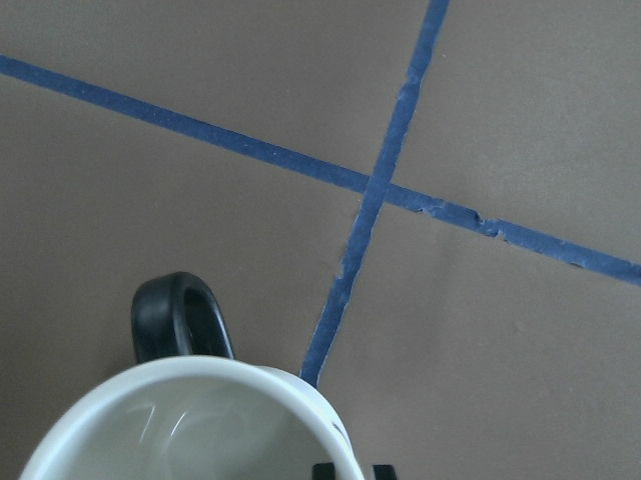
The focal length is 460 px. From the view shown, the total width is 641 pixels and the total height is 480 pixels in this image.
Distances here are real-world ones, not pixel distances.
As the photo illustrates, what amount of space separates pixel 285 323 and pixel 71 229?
115 millimetres

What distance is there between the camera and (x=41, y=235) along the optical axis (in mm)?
228

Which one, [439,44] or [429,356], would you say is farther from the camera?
[439,44]

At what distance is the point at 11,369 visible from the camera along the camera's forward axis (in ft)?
0.704

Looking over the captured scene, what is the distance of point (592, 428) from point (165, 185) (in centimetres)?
22.5

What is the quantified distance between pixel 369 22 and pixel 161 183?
13.7 cm

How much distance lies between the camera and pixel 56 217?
22.9 cm

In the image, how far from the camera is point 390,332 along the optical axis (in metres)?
0.212

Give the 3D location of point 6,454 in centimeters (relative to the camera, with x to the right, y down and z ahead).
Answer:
(-14.1, 9.5, 20.7)

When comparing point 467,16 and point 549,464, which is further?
point 467,16

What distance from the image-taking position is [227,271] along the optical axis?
0.723 feet

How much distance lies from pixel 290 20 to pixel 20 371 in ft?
0.719

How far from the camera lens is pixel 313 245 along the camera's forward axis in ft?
0.726

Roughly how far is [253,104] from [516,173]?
0.442 feet

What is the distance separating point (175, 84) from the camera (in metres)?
0.242

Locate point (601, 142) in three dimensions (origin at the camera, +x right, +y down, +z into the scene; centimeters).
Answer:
(13.7, -4.9, 22.6)

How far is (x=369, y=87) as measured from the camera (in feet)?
0.778

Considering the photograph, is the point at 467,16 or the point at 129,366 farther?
the point at 467,16

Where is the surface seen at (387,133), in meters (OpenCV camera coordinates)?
(0.033, -0.054, 0.232)

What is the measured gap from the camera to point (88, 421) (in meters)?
0.156

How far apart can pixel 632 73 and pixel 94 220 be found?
0.279 metres
